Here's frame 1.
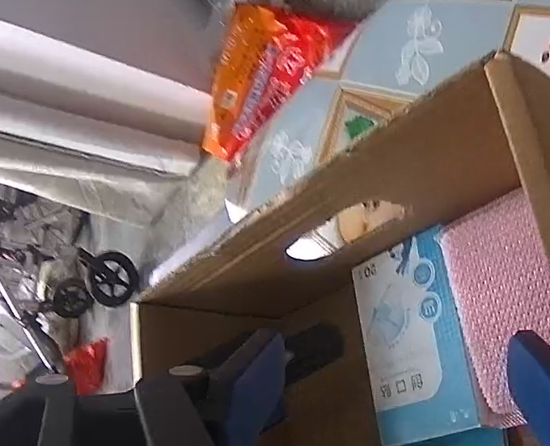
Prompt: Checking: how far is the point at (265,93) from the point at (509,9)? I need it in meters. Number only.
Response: 1.1

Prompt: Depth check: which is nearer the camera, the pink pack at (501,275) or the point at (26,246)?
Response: pink pack at (501,275)

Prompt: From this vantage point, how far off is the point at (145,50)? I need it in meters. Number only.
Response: 1.4

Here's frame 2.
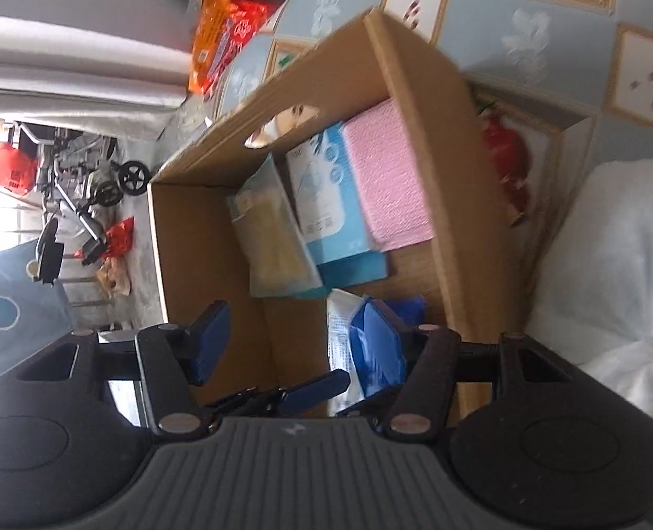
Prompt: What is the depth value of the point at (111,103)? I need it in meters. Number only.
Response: 1.3

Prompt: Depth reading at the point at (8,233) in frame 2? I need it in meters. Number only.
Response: 1.8

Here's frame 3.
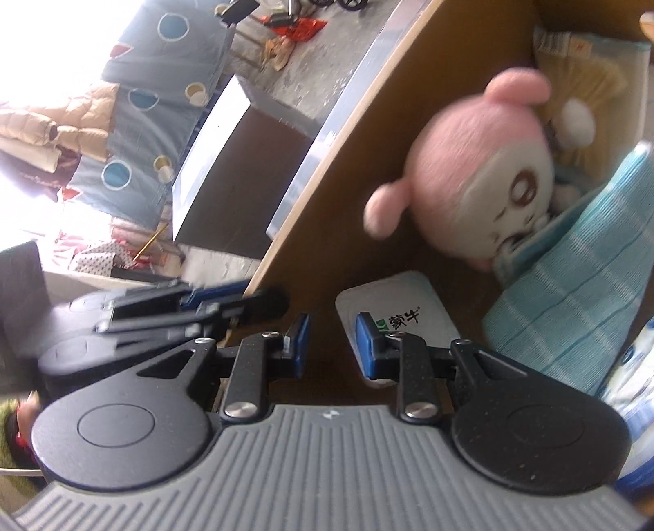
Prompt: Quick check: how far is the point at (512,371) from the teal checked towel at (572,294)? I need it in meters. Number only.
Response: 0.1

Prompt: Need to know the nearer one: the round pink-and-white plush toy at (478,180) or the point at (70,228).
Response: round pink-and-white plush toy at (478,180)

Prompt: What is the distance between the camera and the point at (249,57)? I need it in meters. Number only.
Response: 1.7

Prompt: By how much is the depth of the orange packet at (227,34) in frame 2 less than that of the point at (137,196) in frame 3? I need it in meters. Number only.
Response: 0.6

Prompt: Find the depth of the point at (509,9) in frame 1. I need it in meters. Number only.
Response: 0.3

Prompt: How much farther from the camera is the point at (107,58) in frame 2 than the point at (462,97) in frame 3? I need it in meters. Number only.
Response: 0.9

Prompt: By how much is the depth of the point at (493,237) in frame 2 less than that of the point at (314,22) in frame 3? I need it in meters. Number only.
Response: 1.2

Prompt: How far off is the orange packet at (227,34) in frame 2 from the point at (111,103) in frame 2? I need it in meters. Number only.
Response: 0.5

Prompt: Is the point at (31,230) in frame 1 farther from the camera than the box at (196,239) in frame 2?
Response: Yes

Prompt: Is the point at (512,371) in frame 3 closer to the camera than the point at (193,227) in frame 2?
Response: Yes

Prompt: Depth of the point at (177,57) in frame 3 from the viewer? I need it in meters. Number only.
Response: 1.5

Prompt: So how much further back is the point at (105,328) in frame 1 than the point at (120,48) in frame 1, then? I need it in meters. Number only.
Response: 0.6

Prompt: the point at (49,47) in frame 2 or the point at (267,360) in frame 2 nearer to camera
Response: point at (267,360) in frame 2

